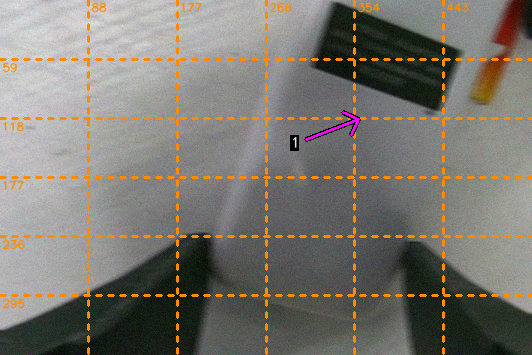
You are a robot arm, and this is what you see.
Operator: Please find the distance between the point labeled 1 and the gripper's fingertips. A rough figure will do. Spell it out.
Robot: four centimetres
